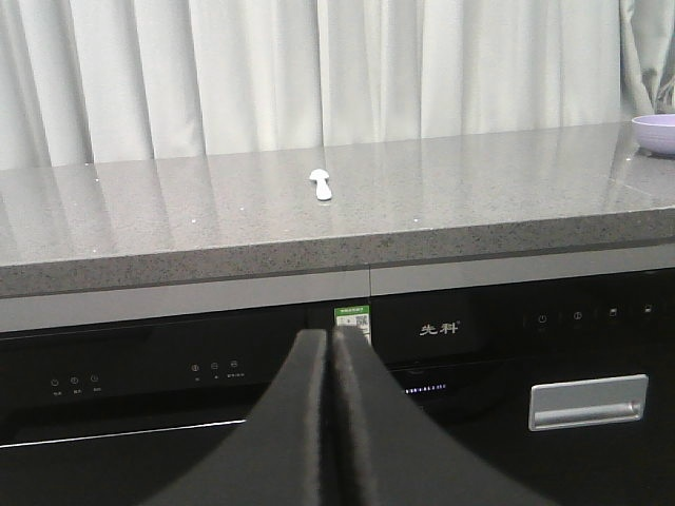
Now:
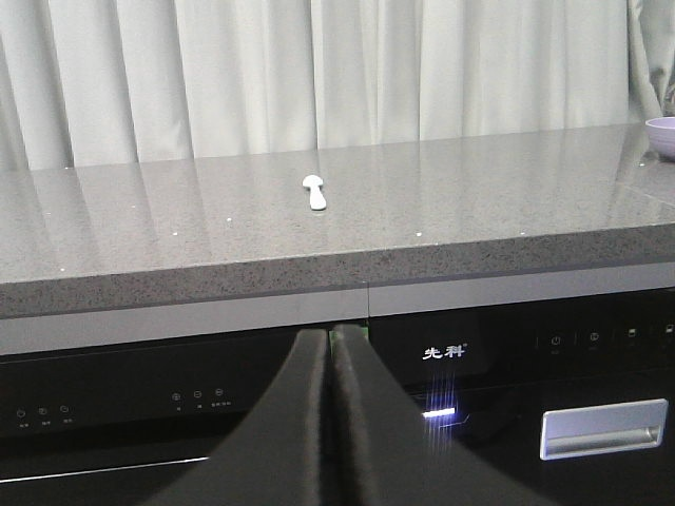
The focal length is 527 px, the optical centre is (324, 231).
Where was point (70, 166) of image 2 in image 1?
[90, 162]
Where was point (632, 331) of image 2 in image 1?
[613, 311]
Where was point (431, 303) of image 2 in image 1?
[427, 283]
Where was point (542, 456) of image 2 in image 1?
[530, 428]
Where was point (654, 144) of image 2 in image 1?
[640, 140]
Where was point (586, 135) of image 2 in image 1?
[580, 133]
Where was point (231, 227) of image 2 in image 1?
[244, 215]
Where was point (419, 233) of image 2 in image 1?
[416, 219]
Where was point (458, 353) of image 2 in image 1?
[452, 330]
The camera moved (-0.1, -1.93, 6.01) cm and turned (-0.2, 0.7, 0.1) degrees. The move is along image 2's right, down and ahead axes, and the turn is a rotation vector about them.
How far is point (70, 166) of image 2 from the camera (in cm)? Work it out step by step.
In image 1: (90, 162)
Lens distortion: small
Corrected for the turn = (90, 162) rotated by (0.2, -0.7, -0.1) degrees = (82, 160)
Shift in x = 82 - 70 = 12 px
Pixels from centre = 82 - 324 = -242 px
Depth = (focal length * move right - pixels from centre * move ahead) / shift = (527 * (-0.1) - (-242) * 6.01) / 12 = (-52.7 - (-1454.42)) / 12 = 1401.72 / 12 = 116.8 cm
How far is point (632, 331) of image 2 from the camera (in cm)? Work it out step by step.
In image 1: (613, 311)
Lens distortion: small
Corrected for the turn = (613, 311) rotated by (0.2, -0.7, -0.1) degrees = (605, 308)
Shift in x = 605 - 632 = -27 px
Pixels from centre = 605 - 324 = 281 px
Depth = (focal length * move right - pixels from centre * move ahead) / shift = (527 * (-0.1) - 281 * 6.01) / (-27) = (-52.7 - 1688.81) / (-27) = -1741.51 / (-27) = 64.5 cm
